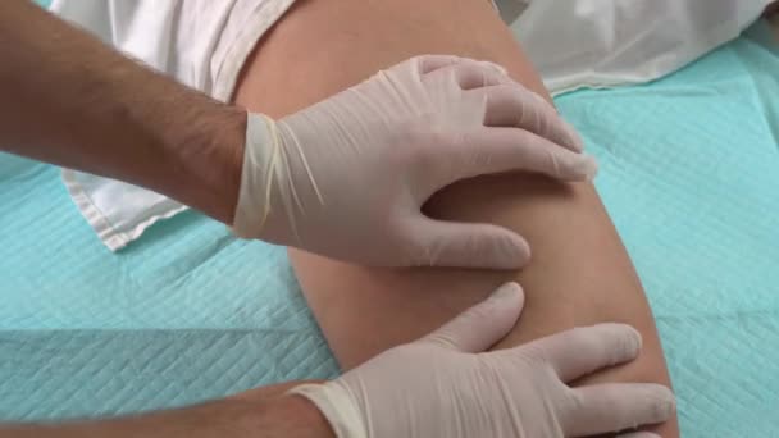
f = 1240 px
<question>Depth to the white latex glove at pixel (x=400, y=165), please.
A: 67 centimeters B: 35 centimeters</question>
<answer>A: 67 centimeters</answer>
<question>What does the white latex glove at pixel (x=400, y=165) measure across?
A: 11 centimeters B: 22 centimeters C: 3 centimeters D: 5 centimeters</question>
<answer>A: 11 centimeters</answer>
